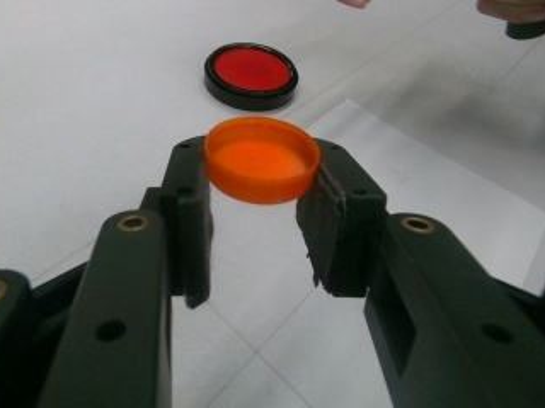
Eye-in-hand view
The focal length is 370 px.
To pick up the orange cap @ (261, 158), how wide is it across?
Roughly 31 mm.
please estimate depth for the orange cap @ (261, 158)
Somewhere near 109 mm.
